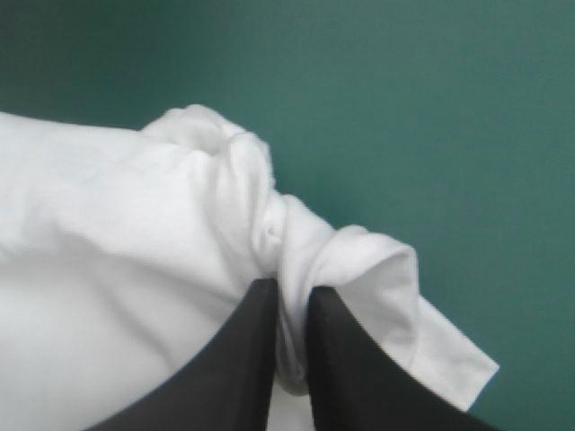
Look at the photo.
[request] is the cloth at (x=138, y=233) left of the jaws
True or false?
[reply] True.
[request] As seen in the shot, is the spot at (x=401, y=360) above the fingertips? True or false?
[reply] False.
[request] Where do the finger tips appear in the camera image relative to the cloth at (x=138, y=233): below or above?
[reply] Below.
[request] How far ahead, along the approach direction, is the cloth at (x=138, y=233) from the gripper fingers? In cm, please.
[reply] 2.7 centimetres.
